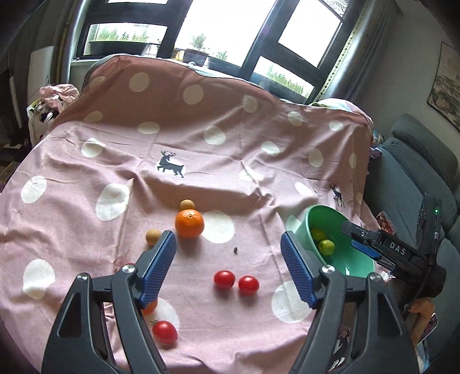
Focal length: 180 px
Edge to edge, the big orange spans 4.3 centimetres.
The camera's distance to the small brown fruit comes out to 28.8 centimetres.
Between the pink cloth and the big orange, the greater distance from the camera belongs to the pink cloth.
